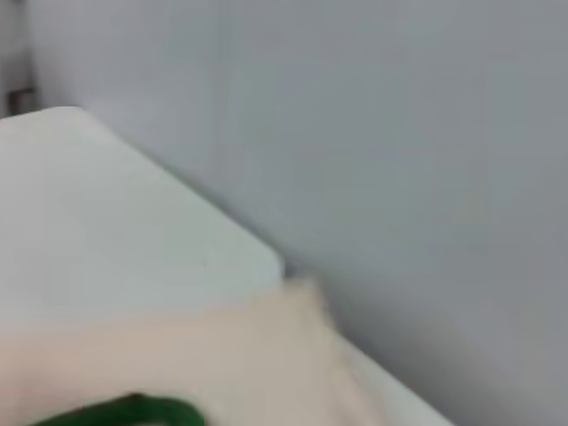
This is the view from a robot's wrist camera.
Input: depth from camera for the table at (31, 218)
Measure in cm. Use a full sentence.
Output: Measured from the camera, the table at (31, 218) is 61.0 centimeters away.
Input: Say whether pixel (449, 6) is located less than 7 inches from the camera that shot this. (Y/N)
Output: N.
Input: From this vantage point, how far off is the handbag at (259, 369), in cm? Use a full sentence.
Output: The distance from the camera to the handbag at (259, 369) is 42.6 centimeters.
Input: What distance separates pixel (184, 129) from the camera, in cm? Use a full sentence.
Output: The z-distance from the camera to pixel (184, 129) is 64.2 centimeters.
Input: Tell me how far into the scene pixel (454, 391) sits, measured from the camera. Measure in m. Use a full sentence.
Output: The depth of pixel (454, 391) is 0.446 meters.
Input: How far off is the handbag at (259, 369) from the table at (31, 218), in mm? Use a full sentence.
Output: The 3D distance between the table at (31, 218) and the handbag at (259, 369) comes to 277 millimeters.
